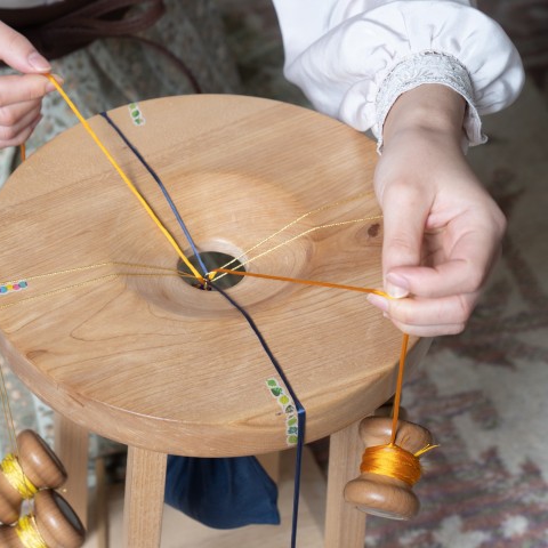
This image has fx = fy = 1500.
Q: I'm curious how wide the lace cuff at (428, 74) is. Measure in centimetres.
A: 7.0
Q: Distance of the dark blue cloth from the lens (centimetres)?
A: 105.2
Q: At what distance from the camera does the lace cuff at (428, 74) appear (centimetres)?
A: 91.5
